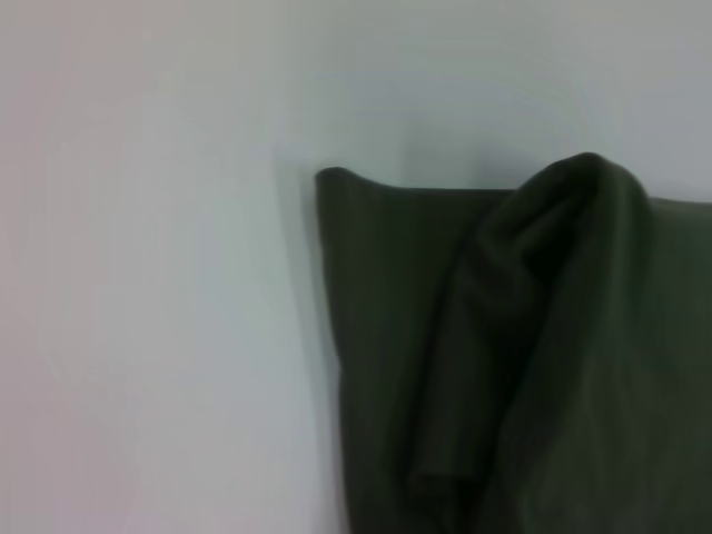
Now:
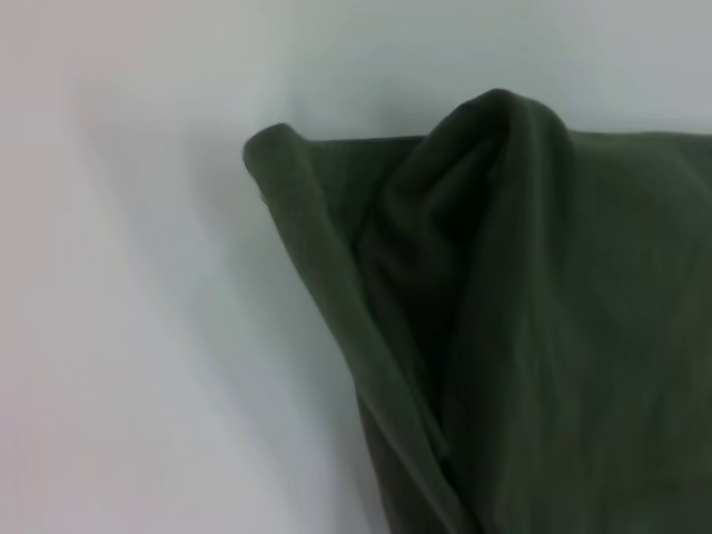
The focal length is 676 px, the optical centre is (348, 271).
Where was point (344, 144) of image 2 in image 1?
[446, 189]
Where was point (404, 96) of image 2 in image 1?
[494, 153]
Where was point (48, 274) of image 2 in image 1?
[203, 277]
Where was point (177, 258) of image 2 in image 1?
[304, 274]
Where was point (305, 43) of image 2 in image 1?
[414, 102]
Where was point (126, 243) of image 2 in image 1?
[265, 257]
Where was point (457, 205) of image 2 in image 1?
[545, 249]
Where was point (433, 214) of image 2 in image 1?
[524, 255]
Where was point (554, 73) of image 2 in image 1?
[622, 145]
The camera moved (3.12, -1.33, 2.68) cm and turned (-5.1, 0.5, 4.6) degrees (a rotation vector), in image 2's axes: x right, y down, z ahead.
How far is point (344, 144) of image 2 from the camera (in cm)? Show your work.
In image 1: (446, 189)
Lens distortion: small
With the camera's turn undone = (446, 189) rotated by (5.1, -0.5, -4.6) degrees = (432, 120)
Parallax in x = 432 - 344 = 88 px
Pixels from centre = 432 - 348 = 84 px
Depth = (focal length * move right - pixels from centre * move ahead) / parallax = (676 * 3.12 - 84 * 2.68) / 88 = (2109.12 - 225.12) / 88 = 1884 / 88 = 21.4 cm
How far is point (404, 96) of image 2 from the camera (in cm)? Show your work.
In image 1: (494, 153)
Lens distortion: small
With the camera's turn undone = (494, 153) rotated by (5.1, -0.5, -4.6) degrees = (478, 79)
Parallax in x = 478 - 404 = 74 px
Pixels from centre = 478 - 348 = 130 px
Depth = (focal length * move right - pixels from centre * move ahead) / parallax = (676 * 3.12 - 130 * 2.68) / 74 = (2109.12 - 348.4) / 74 = 1760.72 / 74 = 23.8 cm
